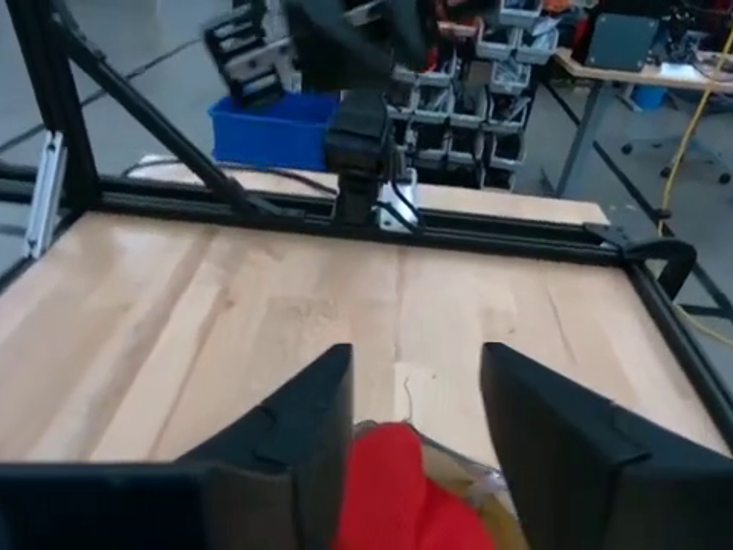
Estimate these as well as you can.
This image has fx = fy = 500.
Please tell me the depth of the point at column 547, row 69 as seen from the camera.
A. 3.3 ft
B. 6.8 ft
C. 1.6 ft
B
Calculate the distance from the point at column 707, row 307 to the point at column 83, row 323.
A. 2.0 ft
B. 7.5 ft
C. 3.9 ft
B
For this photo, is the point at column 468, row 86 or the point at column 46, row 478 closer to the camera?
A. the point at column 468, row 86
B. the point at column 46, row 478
B
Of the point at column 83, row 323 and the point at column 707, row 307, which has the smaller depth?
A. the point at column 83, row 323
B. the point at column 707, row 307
A
